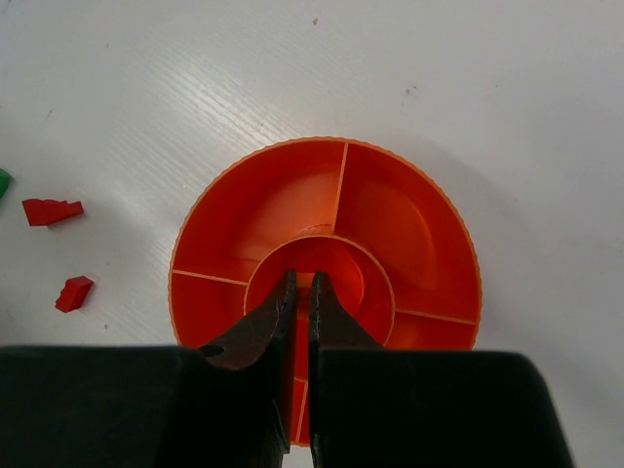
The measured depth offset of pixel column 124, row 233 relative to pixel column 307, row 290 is 137 millimeters.
